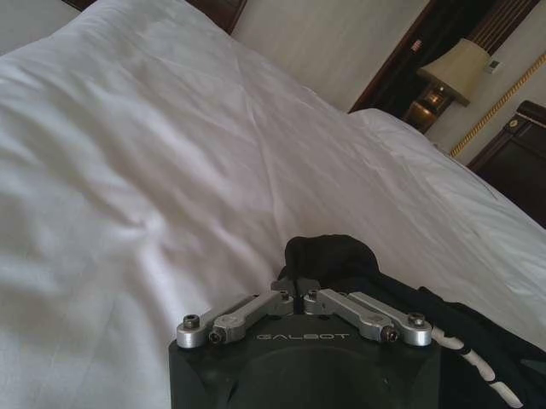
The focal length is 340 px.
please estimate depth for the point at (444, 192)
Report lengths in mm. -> 1138
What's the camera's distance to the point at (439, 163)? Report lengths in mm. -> 1252
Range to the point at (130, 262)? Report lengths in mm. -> 209
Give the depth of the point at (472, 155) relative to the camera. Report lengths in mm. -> 2254
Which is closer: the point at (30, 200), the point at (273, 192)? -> point at (30, 200)
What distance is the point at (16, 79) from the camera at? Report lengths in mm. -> 297
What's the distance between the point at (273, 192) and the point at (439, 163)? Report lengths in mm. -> 1072
